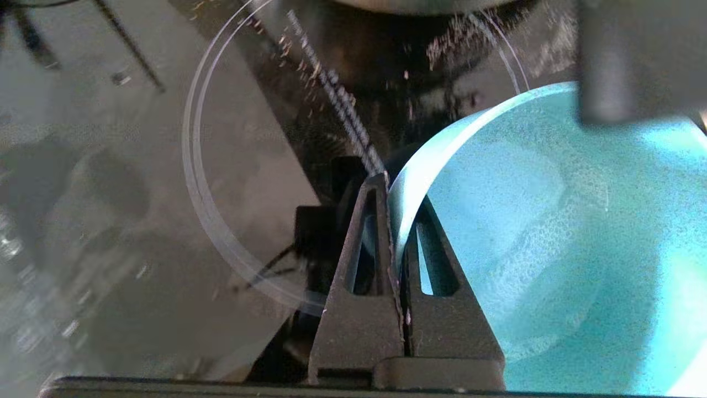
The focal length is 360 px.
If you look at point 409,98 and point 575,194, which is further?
point 409,98

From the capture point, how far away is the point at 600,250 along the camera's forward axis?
183 mm

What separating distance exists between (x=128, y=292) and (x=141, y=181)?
65 mm

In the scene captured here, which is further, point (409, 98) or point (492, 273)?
point (409, 98)

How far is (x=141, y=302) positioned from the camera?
0.691 feet

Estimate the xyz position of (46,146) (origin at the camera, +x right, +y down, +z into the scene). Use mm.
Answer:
(-173, -32, 199)

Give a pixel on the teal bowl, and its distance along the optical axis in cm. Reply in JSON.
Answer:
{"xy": [552, 231], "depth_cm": 18.3}

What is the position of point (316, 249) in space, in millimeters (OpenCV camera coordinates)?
(-24, 28, 223)

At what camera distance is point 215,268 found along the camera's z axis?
0.211 m

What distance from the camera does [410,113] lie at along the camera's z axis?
237 mm

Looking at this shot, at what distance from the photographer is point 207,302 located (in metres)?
0.215

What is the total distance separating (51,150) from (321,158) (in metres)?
0.152

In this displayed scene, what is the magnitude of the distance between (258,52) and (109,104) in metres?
0.091

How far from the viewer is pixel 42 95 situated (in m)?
0.200

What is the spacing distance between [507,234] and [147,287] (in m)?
0.206

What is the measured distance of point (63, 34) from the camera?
199 mm

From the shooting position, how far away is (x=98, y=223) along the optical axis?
0.674 feet
